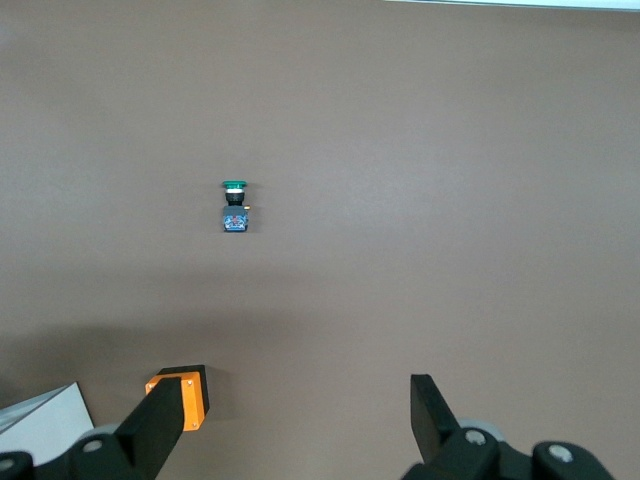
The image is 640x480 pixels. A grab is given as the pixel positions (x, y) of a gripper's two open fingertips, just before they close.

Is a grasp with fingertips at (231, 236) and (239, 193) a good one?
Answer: No

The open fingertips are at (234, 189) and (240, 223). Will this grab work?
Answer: No

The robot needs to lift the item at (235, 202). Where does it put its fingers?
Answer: [[220, 206], [255, 206]]

